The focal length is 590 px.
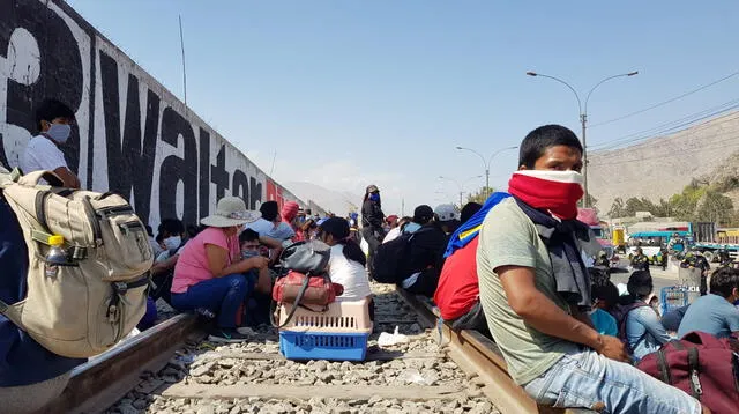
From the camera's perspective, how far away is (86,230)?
2.29 meters

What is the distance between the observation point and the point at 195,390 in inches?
156

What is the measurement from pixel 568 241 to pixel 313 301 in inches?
105

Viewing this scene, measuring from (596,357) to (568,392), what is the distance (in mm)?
186

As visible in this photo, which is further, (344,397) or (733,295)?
(733,295)

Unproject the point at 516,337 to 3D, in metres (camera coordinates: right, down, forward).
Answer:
(0.65, 0.57, 2.60)

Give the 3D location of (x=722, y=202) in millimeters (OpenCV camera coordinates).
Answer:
(36211, -415, 60406)

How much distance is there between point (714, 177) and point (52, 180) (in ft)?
283

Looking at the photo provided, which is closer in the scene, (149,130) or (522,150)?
(522,150)

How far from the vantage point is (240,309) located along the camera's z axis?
6.18 m

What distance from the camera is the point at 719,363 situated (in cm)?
291

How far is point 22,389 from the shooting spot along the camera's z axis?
2.55 m

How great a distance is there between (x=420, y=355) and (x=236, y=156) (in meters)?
15.6

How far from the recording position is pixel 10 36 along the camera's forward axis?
6648 mm

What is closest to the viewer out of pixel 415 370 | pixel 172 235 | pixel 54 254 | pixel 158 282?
pixel 54 254

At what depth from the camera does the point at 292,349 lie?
16.2ft

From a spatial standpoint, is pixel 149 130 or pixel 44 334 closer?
pixel 44 334

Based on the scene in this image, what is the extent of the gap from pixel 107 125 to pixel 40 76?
6.59ft

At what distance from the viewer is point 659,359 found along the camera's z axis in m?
3.01

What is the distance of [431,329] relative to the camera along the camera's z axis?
6.58 m

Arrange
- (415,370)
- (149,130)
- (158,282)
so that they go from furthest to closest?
1. (149,130)
2. (158,282)
3. (415,370)

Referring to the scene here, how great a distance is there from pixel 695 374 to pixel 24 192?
316 centimetres

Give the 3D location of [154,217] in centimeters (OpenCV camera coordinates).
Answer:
(-410, 21, 1120)
